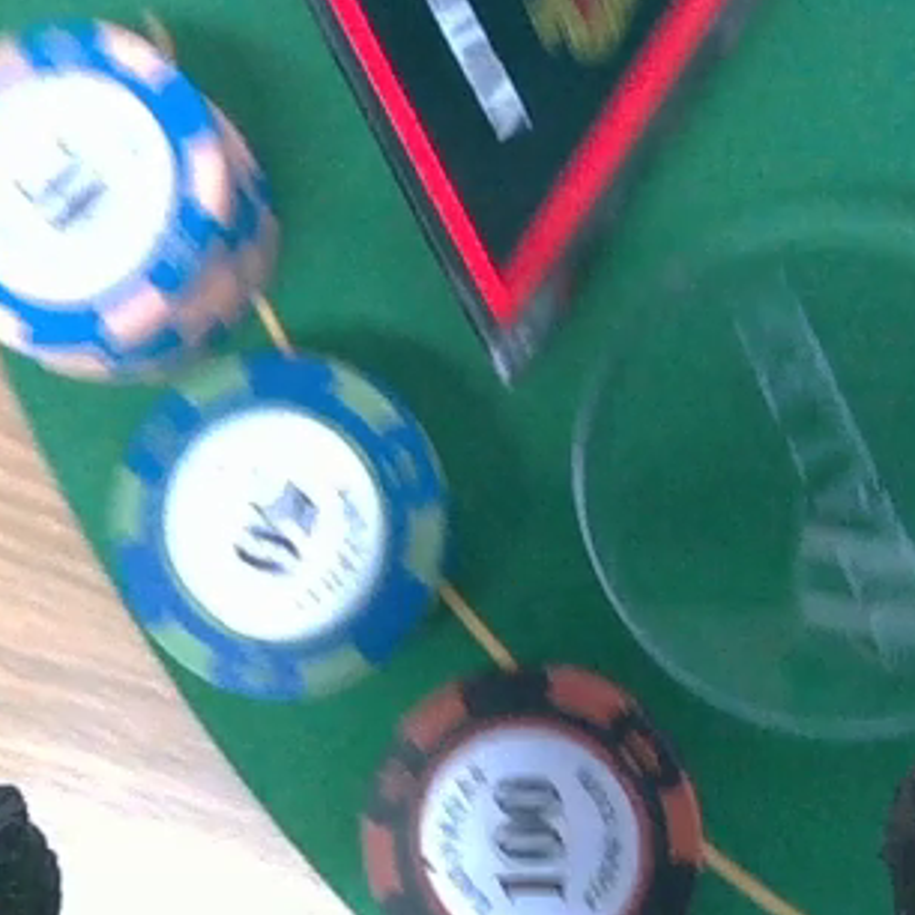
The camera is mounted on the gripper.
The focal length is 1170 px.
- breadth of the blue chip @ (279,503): 0.041 m
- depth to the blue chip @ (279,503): 0.137 m
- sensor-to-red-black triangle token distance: 0.140 m
